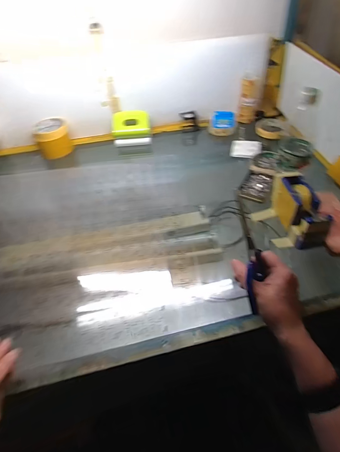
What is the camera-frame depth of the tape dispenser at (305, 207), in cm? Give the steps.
Edge pixels: (285, 175), (317, 247)
Actual span across the line of sight ≈ 14.6 cm
Apparent span = √((317 − 285)² + (247 − 175)²) = 79 px
Focal length ≈ 290 px
Distance from the camera = focal length × actual span / apparent span = 290 × 14.6 / 79 = 53.6 cm
